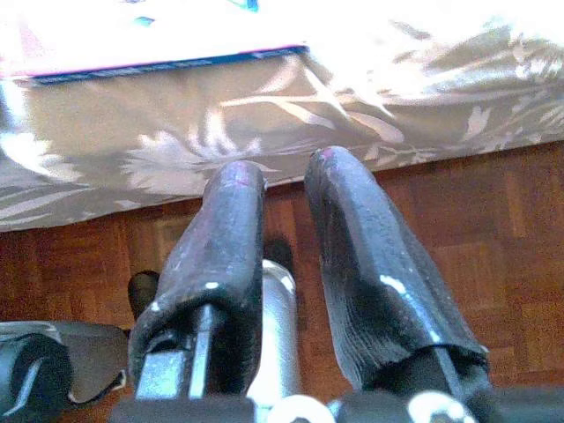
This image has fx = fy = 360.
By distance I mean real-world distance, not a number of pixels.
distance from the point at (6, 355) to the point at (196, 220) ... 308 mm.
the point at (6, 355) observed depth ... 277 mm.
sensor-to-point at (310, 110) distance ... 315 mm.
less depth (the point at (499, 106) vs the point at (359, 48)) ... The point at (359, 48).
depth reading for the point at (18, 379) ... 277 mm.
